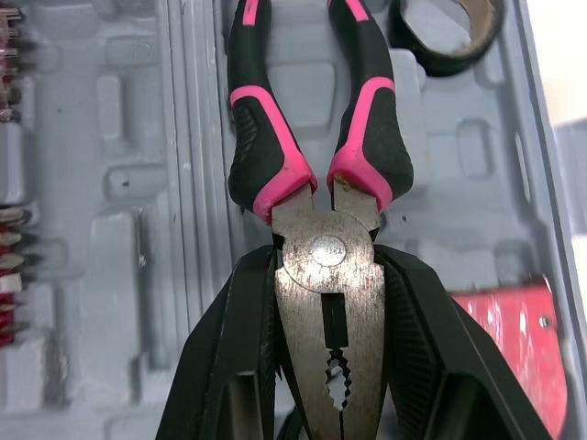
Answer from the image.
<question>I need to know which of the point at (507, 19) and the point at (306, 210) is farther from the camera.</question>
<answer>The point at (507, 19) is the farther one.</answer>
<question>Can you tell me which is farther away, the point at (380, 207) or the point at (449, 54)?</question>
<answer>The point at (449, 54), by depth.</answer>
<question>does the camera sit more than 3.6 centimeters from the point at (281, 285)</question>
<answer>yes</answer>
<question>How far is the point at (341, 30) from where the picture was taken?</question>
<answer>Its depth is about 13.2 centimeters.</answer>
